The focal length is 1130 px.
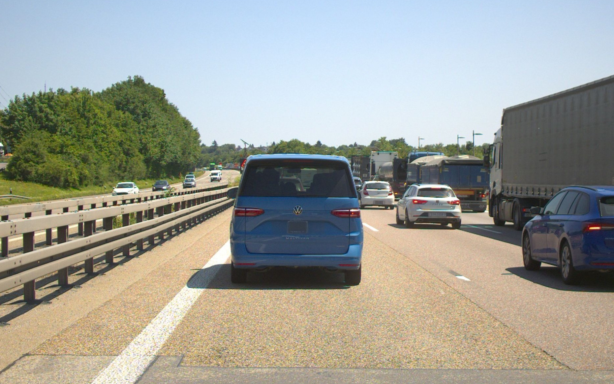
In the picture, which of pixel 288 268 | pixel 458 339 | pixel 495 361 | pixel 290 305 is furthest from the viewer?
pixel 288 268

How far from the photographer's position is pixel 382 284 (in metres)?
16.4

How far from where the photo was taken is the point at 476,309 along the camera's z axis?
1345cm

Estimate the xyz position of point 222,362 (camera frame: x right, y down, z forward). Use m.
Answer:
(-0.69, 1.39, 9.28)

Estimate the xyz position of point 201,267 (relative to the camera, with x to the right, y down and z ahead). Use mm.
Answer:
(-1773, 1256, 18928)

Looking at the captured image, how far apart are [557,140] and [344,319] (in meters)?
20.7

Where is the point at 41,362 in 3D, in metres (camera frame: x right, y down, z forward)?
(-2.16, 1.38, 9.19)

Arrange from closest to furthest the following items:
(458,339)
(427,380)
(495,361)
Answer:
(427,380), (495,361), (458,339)

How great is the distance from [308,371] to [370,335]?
2.28m

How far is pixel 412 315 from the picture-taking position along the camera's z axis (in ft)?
42.0

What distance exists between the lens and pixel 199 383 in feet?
27.5

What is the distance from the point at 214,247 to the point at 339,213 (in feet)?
32.5

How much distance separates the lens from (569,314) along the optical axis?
1302 centimetres

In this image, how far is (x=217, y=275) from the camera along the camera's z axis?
1754cm

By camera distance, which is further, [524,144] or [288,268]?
[524,144]

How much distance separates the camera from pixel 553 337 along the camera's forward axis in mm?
11101

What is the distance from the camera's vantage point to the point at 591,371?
9.11 m

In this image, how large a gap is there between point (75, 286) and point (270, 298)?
2.85 metres

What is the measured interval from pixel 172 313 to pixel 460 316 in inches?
127

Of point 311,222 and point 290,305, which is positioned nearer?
point 290,305

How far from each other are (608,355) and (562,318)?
2774mm

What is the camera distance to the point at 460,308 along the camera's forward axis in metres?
13.5

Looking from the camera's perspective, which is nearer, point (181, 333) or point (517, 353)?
point (517, 353)
